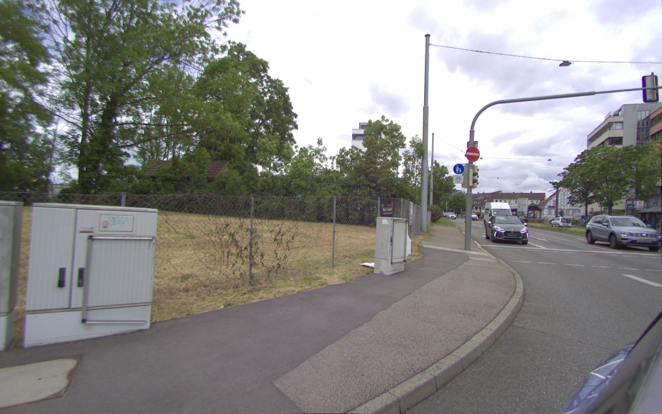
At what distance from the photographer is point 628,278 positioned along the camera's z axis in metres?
8.20

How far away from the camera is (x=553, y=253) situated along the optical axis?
13.1 metres

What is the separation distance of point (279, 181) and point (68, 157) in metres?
10.9

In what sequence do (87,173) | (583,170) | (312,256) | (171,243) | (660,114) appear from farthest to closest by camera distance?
(660,114), (583,170), (87,173), (171,243), (312,256)

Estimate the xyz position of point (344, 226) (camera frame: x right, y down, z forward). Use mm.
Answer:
(952, 1166, 17891)

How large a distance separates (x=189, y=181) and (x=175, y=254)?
1824cm

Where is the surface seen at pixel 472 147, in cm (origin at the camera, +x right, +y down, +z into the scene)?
(563, -207, 1319)

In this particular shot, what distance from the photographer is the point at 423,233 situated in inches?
748

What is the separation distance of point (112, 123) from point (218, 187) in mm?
7622

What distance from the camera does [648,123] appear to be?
70817mm

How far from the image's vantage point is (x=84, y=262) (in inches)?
142

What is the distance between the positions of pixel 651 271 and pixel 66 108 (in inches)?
989

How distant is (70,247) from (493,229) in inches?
758

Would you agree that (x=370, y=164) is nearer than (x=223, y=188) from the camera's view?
Yes

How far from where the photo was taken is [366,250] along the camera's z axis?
30.6 feet

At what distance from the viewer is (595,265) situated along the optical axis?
1006 centimetres

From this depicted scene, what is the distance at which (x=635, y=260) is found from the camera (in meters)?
11.8

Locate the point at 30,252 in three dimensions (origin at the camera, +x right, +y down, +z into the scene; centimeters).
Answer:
(-297, 47, 343)

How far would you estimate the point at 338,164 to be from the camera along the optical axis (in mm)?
22558

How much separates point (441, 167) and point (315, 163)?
32.3 meters

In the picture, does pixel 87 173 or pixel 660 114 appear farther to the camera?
pixel 660 114

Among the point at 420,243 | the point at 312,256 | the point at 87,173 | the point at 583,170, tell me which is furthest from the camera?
the point at 583,170

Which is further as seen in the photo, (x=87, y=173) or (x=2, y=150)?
(x=2, y=150)
